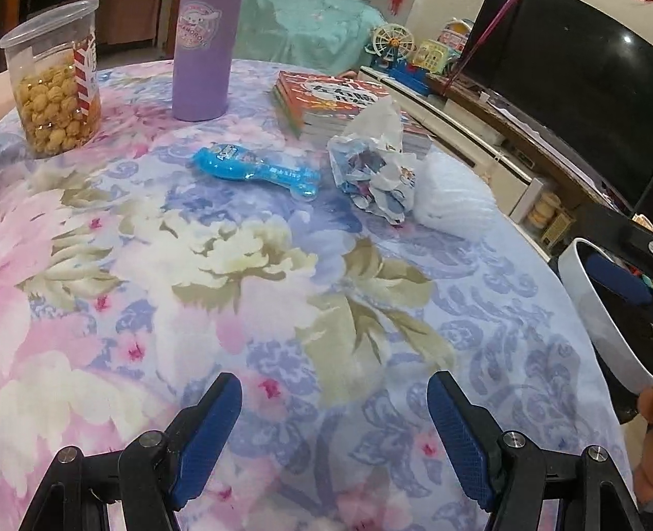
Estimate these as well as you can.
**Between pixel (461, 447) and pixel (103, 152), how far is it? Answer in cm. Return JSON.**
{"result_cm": 32.8}

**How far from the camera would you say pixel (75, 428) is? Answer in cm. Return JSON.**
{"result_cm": 9.3}

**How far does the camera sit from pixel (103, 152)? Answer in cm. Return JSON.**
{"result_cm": 22.5}

